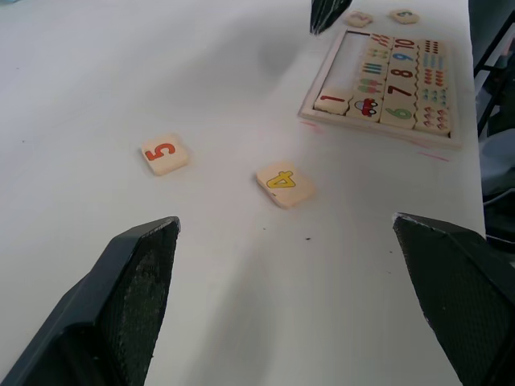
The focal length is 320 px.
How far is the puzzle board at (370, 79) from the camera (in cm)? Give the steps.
Real size ~ 13.1 cm
Endpoints: (320, 69), (454, 96)
Apparent size = sqrt((454 - 320)**2 + (96 - 69)**2) = 137 px
Distance from the camera = focal length * real size / apparent size = 320 * 13.1 / 137 = 30.6 cm
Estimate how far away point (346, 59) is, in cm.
34.6
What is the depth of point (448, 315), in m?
0.074
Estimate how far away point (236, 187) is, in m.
0.225
